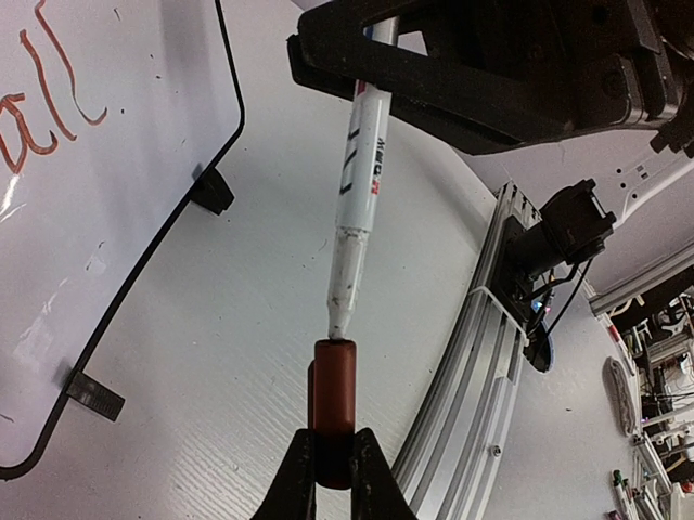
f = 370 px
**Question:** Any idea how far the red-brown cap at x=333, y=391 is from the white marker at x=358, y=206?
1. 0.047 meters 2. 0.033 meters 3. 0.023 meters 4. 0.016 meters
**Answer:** 1

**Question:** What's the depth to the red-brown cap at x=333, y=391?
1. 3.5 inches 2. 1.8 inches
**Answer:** 1

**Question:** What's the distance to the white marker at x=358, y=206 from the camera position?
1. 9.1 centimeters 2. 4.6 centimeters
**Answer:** 1

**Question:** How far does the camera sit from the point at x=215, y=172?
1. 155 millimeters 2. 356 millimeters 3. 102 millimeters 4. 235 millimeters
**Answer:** 4

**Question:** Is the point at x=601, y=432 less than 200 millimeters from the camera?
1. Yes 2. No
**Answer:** 2

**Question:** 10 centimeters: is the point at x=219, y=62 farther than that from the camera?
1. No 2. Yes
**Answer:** 2

